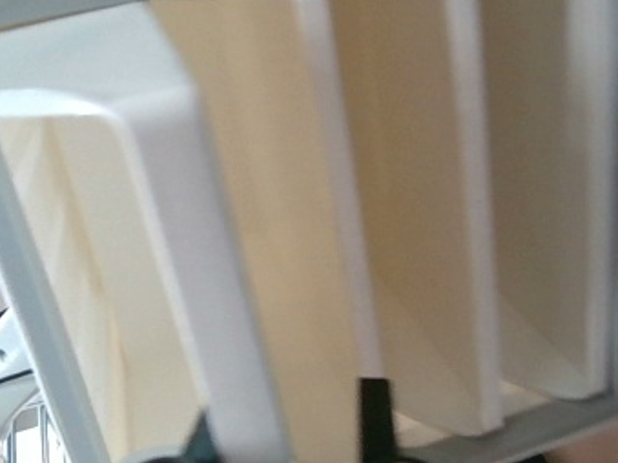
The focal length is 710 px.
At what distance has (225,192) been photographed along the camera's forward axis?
12.0 cm

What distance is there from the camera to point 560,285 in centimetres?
40.0

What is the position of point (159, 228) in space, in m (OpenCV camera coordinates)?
(-0.024, -0.001, 0.118)

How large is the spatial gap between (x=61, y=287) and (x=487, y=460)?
0.799 feet

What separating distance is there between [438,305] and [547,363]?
0.085m

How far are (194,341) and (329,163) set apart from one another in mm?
176

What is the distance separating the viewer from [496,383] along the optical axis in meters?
0.386

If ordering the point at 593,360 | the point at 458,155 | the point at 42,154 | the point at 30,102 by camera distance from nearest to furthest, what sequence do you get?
the point at 30,102, the point at 42,154, the point at 458,155, the point at 593,360

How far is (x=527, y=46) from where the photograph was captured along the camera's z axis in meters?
0.332

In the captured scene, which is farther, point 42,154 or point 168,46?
point 42,154

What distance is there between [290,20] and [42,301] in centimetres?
14.5

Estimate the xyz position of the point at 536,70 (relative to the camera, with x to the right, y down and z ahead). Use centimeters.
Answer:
(11.3, -8.0, 34.0)

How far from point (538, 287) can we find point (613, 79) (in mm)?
136

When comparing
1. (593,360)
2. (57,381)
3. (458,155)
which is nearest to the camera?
(57,381)

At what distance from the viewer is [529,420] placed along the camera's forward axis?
1.314 ft

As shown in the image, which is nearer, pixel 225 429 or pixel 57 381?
pixel 225 429

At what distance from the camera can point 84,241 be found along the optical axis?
0.357 meters

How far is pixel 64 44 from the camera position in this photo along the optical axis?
175 mm

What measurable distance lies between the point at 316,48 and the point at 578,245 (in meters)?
0.195

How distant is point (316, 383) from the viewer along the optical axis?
1.235ft

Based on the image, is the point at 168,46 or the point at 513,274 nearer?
the point at 168,46

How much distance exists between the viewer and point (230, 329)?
0.125 meters

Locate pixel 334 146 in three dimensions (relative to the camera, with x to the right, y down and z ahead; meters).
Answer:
(0.011, -0.035, 0.290)
